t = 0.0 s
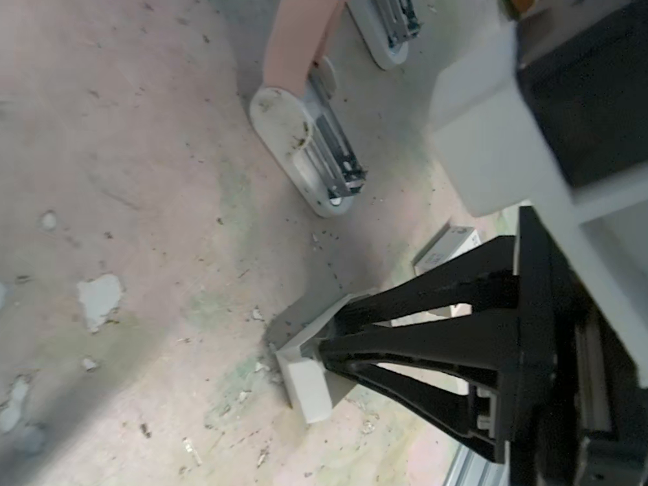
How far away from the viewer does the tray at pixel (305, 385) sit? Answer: approximately 17.4 centimeters
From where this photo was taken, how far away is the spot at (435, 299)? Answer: approximately 17.6 centimeters
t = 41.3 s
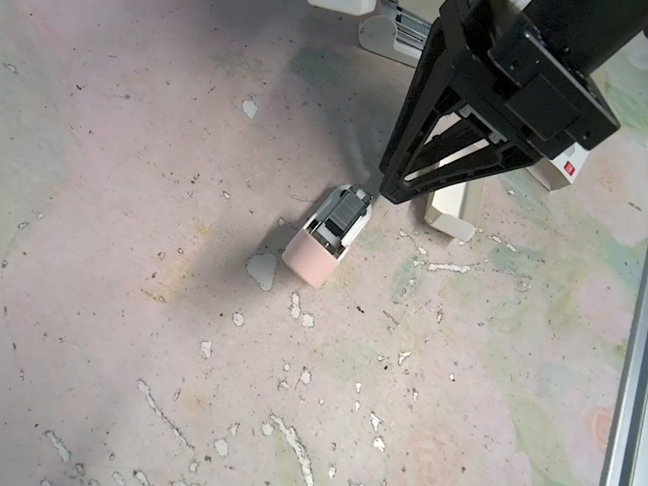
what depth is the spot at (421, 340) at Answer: approximately 27.2 centimeters
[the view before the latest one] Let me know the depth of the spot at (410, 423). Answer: approximately 25.1 centimeters
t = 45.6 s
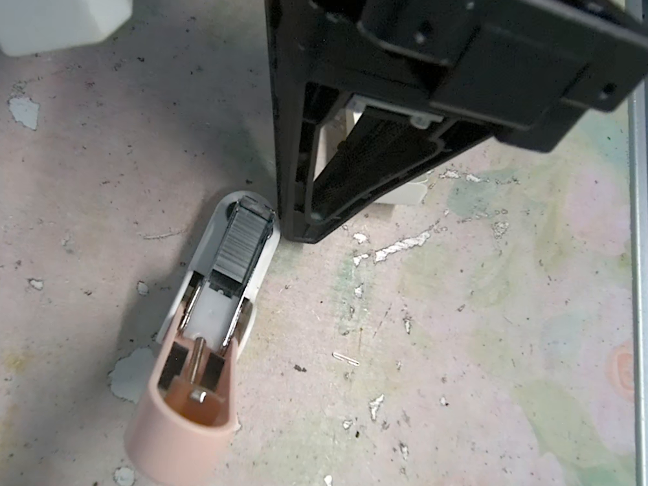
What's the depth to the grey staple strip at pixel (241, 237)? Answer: approximately 16.6 centimeters
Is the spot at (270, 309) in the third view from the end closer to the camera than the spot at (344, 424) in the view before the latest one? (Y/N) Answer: Y
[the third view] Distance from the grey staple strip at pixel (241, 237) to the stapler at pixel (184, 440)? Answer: approximately 8.9 centimeters
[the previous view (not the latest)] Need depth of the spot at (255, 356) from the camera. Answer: approximately 22.9 centimeters
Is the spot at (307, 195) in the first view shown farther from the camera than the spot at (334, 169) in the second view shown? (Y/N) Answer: N
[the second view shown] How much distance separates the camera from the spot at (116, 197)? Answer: approximately 23.2 centimeters
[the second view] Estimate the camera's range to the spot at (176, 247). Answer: approximately 23.4 centimeters
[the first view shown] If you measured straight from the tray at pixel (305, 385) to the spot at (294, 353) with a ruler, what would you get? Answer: approximately 1.3 centimeters
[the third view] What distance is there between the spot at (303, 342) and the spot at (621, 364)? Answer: approximately 17.8 centimeters
